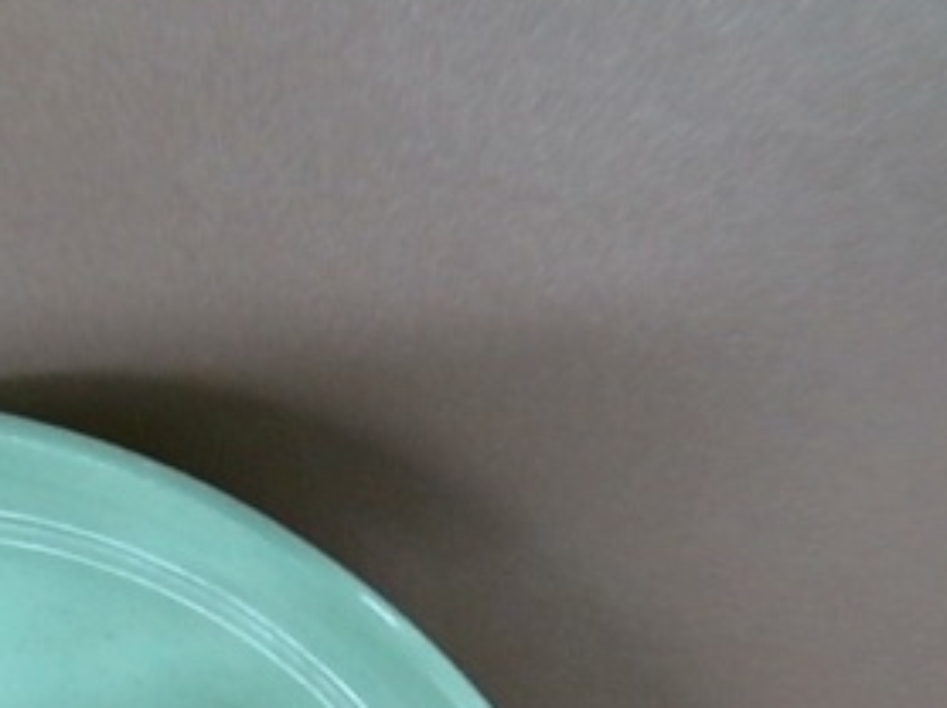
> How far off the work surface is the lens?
Around 17.6cm
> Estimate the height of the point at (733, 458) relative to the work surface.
Around 0.0cm
